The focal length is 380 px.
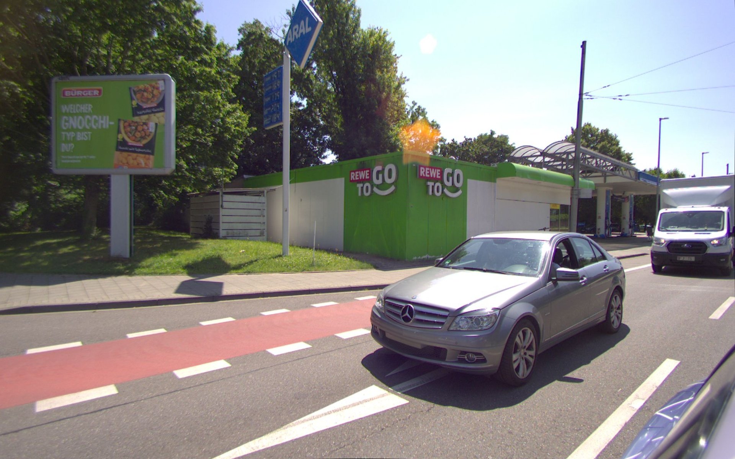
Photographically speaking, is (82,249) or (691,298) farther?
(82,249)

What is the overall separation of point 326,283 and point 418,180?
19.9 feet

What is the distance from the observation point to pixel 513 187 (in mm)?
18297

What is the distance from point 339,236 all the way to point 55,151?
9934 mm

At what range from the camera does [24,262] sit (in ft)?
35.1

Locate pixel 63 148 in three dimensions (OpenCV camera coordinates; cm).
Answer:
(-911, -226, 1160)

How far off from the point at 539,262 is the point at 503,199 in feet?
43.9

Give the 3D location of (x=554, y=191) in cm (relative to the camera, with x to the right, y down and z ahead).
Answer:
(1073, -183, 2128)

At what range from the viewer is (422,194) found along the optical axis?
13753 mm

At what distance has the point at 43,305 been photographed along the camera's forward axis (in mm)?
6820

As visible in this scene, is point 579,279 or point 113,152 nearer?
point 579,279

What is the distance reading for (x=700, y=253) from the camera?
38.0 ft

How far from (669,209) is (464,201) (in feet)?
22.9

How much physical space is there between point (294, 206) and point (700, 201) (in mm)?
16379

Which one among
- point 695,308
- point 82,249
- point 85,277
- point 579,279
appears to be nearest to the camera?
point 579,279

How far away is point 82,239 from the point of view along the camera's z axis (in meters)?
14.2

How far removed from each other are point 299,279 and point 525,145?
21065 millimetres

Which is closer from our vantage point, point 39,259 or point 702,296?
point 702,296

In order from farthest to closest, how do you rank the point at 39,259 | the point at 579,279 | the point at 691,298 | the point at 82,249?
the point at 82,249 > the point at 39,259 > the point at 691,298 > the point at 579,279

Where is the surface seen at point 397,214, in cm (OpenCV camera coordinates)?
(126, -38, 1359)

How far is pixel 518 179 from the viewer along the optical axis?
18628mm

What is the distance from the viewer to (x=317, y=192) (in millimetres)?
17532

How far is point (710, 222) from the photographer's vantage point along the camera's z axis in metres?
12.9
